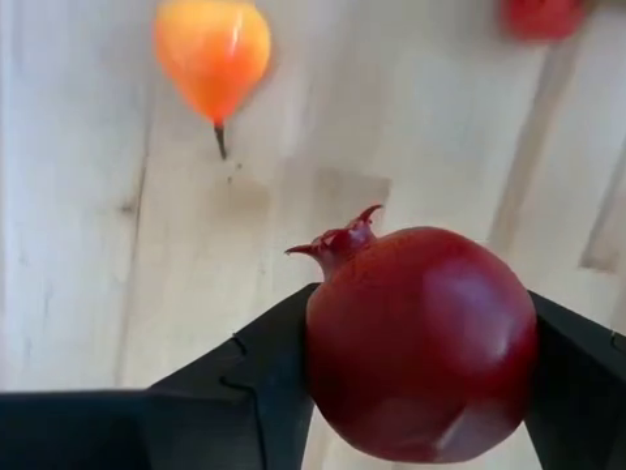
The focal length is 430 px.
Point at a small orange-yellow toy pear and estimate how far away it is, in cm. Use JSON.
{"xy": [211, 31], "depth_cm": 11.6}
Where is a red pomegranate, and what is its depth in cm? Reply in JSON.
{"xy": [423, 332], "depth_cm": 7.4}
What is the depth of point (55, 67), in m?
0.14
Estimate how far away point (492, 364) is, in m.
0.07
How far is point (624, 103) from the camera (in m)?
0.16
